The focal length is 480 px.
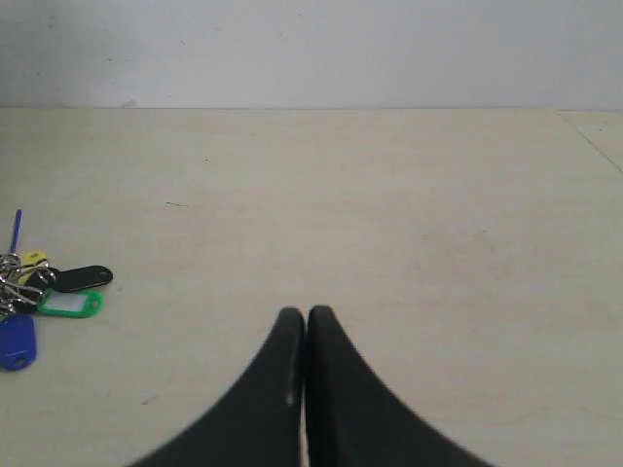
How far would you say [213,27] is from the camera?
61.1cm

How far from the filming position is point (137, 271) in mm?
398

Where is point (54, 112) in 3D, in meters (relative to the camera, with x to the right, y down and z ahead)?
(-0.349, -0.139, 0.660)

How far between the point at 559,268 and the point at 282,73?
41.5 cm

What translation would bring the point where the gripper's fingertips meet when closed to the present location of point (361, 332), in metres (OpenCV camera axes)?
(0.038, 0.054, 0.228)

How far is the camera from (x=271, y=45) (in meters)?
0.624

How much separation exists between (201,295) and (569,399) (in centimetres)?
26.4

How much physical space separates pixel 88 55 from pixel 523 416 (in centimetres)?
62.9

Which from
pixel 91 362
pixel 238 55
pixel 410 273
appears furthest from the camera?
pixel 238 55

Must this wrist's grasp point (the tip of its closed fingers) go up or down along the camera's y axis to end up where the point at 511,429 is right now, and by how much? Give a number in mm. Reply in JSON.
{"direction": "down", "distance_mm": 96}

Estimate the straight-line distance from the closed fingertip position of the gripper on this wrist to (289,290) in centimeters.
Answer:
26.4

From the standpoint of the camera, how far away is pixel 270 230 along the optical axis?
44.7 cm

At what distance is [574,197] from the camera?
19.64 inches

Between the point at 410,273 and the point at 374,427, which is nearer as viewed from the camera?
the point at 374,427

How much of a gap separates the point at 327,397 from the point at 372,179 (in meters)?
0.456

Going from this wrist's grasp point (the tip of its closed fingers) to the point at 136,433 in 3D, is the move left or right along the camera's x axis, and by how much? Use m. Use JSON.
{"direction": "left", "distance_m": 0.101}

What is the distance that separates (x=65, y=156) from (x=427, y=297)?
437 mm

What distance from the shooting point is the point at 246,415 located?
71mm

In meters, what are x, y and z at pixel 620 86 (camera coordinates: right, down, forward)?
(0.426, -0.176, 0.664)

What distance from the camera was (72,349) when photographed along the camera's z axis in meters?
0.333

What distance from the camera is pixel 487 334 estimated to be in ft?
1.140

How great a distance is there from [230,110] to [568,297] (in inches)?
18.88

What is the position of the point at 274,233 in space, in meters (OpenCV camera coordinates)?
(-0.033, 0.018, 0.442)

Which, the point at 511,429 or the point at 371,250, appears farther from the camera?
the point at 371,250

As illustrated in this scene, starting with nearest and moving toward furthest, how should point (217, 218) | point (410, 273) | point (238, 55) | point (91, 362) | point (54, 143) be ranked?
point (91, 362), point (410, 273), point (217, 218), point (54, 143), point (238, 55)

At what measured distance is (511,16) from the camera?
1.991ft

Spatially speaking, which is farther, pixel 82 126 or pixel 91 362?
pixel 82 126
